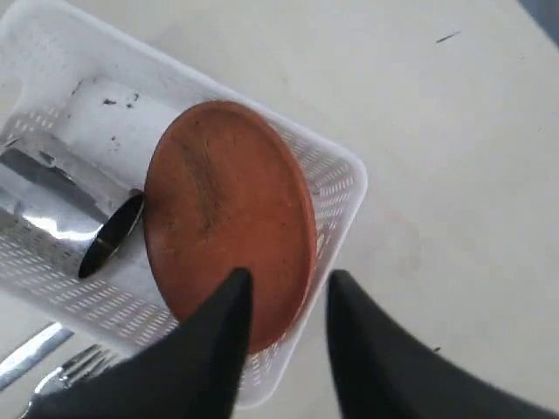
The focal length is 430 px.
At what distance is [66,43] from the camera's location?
291 millimetres

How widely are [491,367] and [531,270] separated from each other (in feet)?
0.258

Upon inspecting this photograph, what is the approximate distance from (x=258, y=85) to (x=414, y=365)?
0.935ft

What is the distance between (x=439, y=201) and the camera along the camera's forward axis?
330mm

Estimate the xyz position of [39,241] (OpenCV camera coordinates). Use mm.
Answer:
(-135, 28, 245)

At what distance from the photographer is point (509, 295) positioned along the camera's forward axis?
0.323 m

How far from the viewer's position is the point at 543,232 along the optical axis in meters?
0.332

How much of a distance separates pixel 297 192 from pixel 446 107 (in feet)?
0.676

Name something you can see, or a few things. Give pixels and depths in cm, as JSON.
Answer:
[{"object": "cup", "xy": [71, 205], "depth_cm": 24.3}, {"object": "basket wall", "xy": [345, 179], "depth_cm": 32.6}, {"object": "plate", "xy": [228, 219], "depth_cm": 22.6}]

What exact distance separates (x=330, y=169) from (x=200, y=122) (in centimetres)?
12.5

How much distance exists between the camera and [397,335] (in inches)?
3.28

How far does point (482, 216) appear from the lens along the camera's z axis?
13.02 inches

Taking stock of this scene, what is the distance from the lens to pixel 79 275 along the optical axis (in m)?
0.256

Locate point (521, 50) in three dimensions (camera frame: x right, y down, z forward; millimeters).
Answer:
(198, -116, 354)

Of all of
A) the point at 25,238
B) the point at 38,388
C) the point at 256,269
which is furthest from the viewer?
the point at 38,388

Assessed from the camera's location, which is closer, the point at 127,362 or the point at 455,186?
the point at 127,362

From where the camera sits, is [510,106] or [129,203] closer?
[129,203]

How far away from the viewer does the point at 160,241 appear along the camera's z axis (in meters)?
0.270
